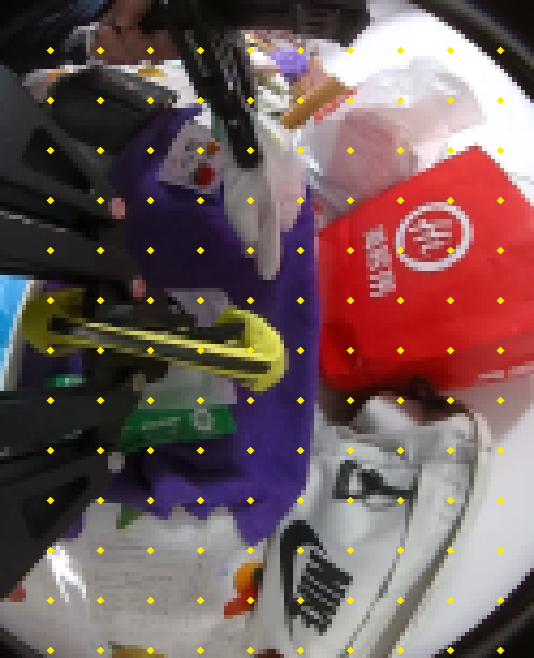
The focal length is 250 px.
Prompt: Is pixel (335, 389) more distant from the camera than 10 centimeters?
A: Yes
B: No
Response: A

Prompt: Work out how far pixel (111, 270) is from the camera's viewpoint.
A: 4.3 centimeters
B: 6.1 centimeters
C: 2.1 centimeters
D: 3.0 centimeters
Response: B

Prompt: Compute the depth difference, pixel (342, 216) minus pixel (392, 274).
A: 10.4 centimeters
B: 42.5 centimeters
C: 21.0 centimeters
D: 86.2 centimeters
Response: A

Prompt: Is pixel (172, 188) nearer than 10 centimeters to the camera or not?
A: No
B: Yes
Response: A

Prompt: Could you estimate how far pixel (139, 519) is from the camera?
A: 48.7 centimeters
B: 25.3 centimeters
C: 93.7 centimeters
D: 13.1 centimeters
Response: D

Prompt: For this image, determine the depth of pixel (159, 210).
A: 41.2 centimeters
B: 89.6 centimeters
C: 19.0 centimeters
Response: C

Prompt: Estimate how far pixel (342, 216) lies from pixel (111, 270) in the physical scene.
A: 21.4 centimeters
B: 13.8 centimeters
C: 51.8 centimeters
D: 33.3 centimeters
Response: D

